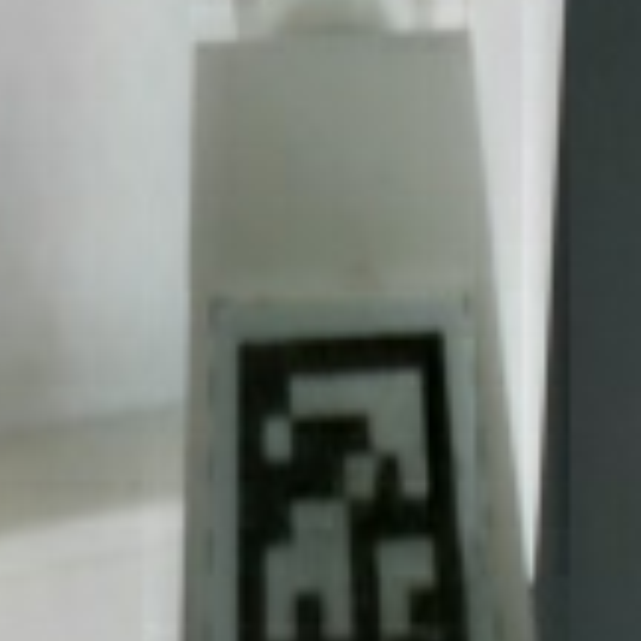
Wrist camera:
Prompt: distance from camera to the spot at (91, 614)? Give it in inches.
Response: ~8.6 in

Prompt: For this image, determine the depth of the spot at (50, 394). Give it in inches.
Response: ~9.1 in

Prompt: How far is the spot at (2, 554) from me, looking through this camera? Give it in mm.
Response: ~214 mm

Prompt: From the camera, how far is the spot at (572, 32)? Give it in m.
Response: ~0.230 m

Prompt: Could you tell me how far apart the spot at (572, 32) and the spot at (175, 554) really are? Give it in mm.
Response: ~119 mm

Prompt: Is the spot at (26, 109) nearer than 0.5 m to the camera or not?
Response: yes

